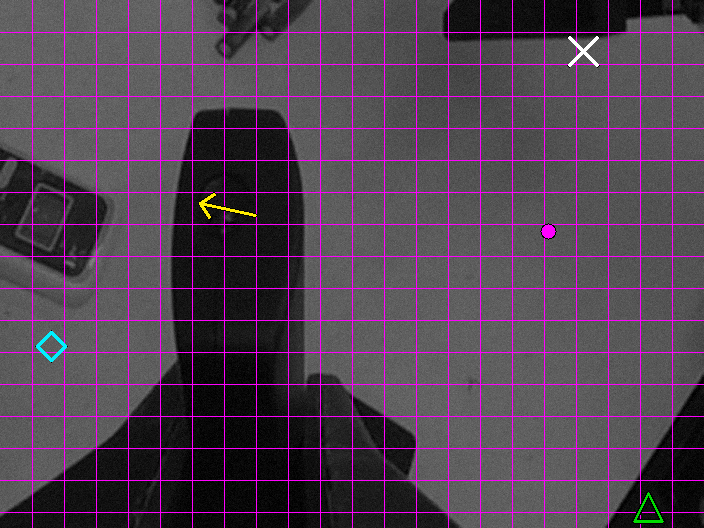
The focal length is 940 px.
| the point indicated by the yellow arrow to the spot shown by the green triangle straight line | 48.4 cm |
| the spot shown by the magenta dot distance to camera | 56.7 cm |
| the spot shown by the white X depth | 65.9 cm |
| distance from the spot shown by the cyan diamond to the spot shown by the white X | 43.8 cm |
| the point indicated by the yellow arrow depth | 9.5 cm |
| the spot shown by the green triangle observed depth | 52.2 cm |
